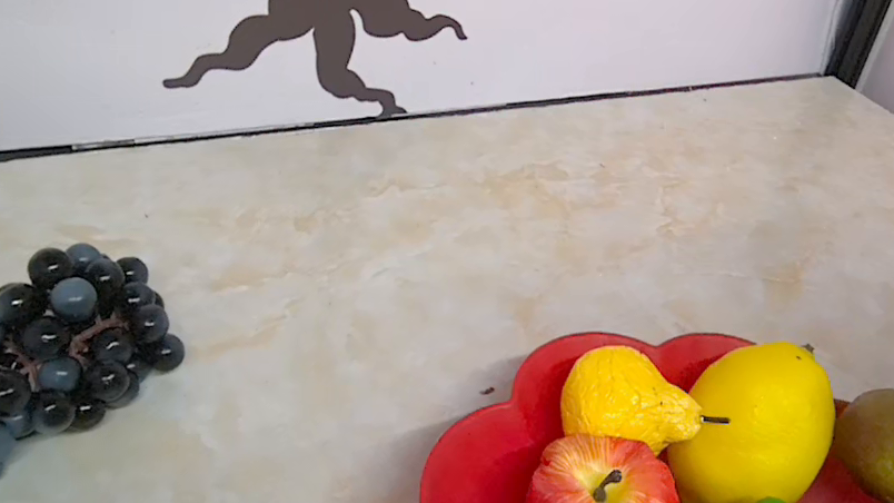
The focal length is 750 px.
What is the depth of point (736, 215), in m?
0.591
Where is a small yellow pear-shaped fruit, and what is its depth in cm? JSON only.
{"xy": [616, 395], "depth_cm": 33.4}
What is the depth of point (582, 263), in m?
0.515
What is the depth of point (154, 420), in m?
0.365
